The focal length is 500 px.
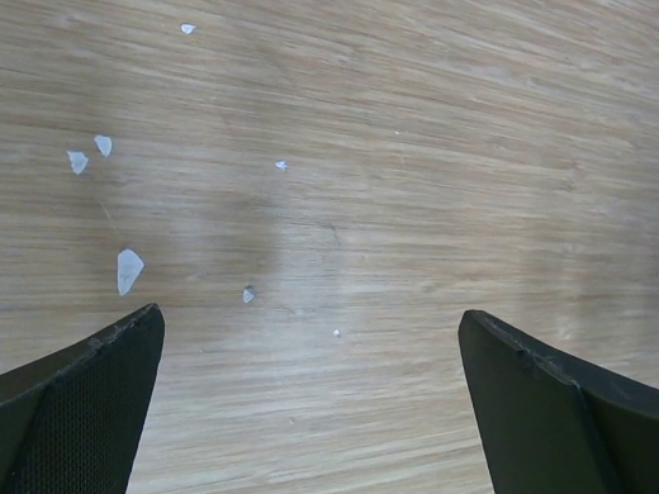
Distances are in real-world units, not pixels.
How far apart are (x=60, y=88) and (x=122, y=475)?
0.125 meters

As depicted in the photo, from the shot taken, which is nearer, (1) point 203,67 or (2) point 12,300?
(2) point 12,300

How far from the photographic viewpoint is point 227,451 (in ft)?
0.670

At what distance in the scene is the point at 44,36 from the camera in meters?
0.162

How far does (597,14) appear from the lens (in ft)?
0.891

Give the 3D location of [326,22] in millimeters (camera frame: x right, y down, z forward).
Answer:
(-1, -91, 204)

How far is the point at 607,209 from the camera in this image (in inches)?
11.52

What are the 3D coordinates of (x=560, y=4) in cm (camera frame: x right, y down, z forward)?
(12.0, -12.6, 25.9)

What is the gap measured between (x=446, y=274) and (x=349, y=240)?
0.058 metres

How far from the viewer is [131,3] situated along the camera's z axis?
0.172 meters

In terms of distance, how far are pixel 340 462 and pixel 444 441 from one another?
0.061m

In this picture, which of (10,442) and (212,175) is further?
(212,175)

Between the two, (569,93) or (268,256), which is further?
(569,93)

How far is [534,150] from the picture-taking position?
0.262 metres

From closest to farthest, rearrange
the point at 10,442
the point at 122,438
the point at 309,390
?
the point at 10,442, the point at 122,438, the point at 309,390

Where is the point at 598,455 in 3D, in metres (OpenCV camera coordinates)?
(0.043, 0.033, 0.078)

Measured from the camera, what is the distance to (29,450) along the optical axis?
0.079 metres

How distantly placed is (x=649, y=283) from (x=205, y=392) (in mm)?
285

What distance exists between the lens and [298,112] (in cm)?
20.3

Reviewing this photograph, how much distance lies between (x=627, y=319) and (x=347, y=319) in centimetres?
20.2

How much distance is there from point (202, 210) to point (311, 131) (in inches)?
2.19

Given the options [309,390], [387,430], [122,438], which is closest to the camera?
[122,438]

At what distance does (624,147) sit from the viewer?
293 mm
